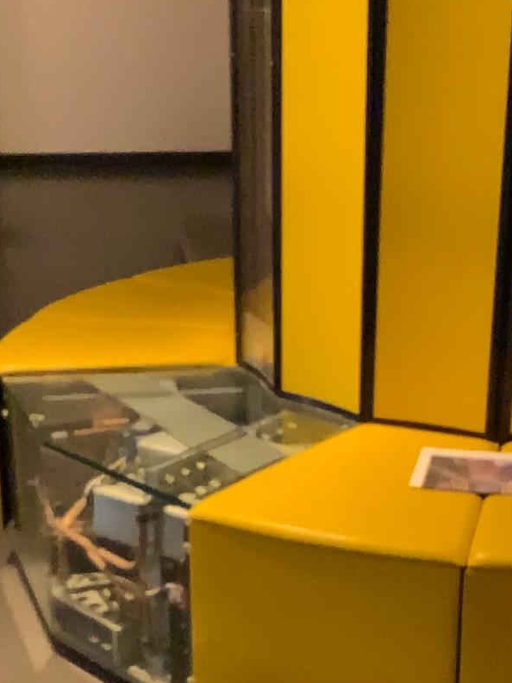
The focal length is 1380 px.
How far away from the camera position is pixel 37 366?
133 inches

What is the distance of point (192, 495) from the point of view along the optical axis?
2.64 m

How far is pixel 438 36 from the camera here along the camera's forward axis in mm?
2623

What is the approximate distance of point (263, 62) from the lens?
2.91m

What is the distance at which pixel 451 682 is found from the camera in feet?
7.42

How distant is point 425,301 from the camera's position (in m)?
2.76

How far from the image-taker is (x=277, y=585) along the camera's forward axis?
237 cm

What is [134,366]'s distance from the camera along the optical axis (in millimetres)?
3394
